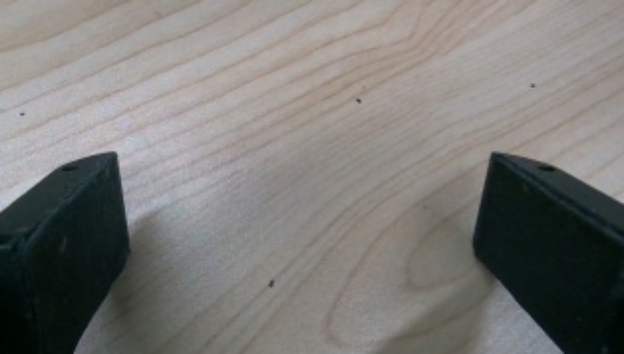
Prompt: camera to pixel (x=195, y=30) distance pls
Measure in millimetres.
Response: 125 millimetres

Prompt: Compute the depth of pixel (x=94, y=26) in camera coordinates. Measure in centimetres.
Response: 12.1 centimetres

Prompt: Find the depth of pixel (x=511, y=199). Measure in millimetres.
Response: 86 millimetres

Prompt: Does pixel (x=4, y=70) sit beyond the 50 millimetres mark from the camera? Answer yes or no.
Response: Yes

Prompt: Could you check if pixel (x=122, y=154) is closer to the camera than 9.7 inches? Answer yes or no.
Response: Yes

